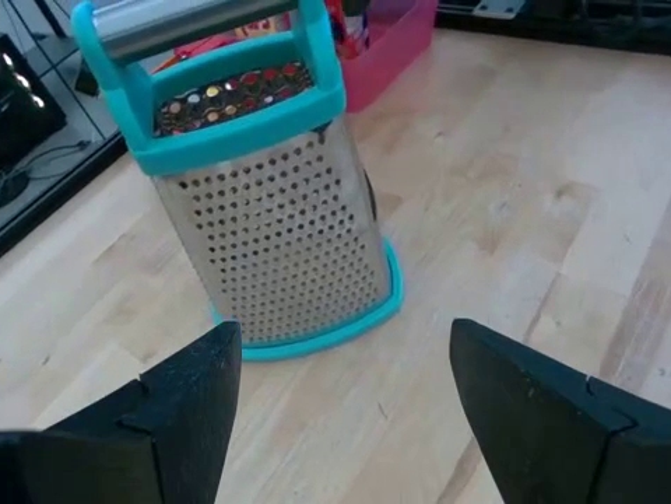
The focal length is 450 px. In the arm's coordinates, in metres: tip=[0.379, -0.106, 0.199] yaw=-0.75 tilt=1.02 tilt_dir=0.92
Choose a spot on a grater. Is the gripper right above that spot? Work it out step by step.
Grater: at (234, 128)
Spot straight below the gripper: (379, 496)
Error right in the image ≈ -0.046 m
Error up in the image ≈ 0.124 m
Image right, in the arm's axes = (cos(yaw), sin(yaw)) = (cos(-0.75), sin(-0.75)) = (0.732, -0.682)
Image up, in the arm's axes = (-sin(yaw), cos(yaw)) = (0.682, 0.732)
Move = error right × image right + error up × image up = -0.046 × (0.732, -0.682) + 0.124 × (0.682, 0.732) = (0.051, 0.122) m
New position = tip + move = (0.379, -0.106) + (0.051, 0.122) = (0.430, 0.016) m
Length of the move = √(0.051² + 0.122²) = 0.132 m
Lined up (within 0.02 m)? 0.132 ≥ 0.02, so no
